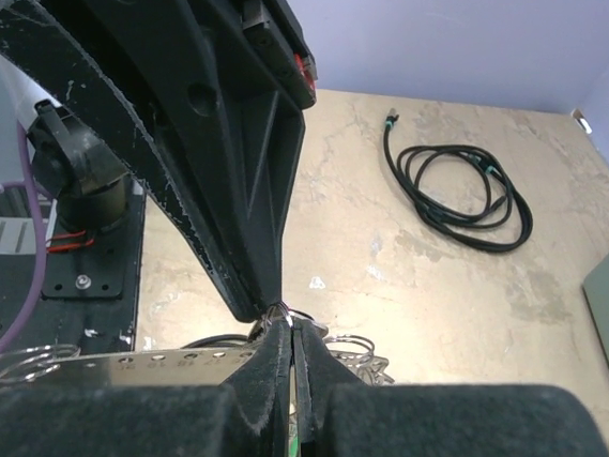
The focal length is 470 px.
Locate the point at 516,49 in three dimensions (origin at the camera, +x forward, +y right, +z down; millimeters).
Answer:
(737, 335, -283)

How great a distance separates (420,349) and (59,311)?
0.346 metres

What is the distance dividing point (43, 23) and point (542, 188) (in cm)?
70.2

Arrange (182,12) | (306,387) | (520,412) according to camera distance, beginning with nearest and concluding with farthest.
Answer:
(520,412)
(306,387)
(182,12)

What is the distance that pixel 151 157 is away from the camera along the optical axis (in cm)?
13.8

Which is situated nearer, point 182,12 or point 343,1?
point 182,12

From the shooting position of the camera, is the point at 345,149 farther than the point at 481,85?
No

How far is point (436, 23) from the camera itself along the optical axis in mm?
680

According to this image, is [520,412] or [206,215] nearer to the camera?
[520,412]

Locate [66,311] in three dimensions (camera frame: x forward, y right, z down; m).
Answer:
(0.412, -0.213, 0.075)

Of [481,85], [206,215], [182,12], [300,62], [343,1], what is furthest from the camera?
[481,85]

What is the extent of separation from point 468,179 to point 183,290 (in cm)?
41.9

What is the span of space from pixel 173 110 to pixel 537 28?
0.757 metres

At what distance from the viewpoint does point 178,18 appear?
0.363 feet

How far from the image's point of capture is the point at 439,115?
73.3 cm

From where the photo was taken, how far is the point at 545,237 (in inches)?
24.33

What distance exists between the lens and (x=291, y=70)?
16.0 cm

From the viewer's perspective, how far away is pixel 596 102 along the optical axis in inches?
32.14

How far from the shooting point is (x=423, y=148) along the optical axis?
66.3cm

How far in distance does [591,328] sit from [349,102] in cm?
43.7

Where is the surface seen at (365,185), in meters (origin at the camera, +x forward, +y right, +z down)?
(0.599, 0.078, -0.055)

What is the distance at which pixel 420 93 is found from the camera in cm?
77.3

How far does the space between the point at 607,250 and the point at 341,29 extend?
0.477 metres
